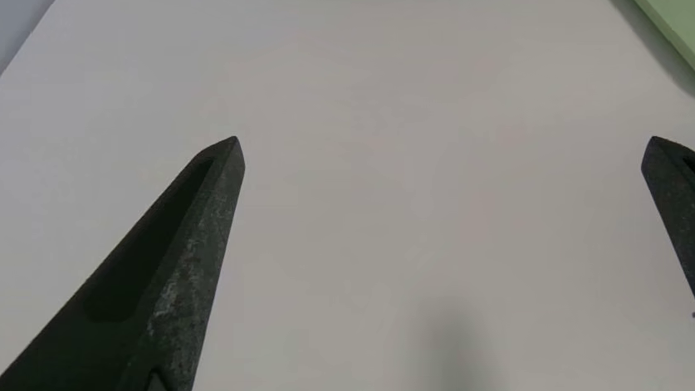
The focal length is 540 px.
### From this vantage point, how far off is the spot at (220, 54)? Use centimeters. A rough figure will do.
36cm.

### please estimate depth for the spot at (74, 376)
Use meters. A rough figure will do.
0.07m.

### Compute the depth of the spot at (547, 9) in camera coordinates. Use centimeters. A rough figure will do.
33cm.

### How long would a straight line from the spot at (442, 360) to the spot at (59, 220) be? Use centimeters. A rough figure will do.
20cm.

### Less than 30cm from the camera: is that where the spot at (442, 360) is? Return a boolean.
True

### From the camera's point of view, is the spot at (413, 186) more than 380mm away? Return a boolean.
False

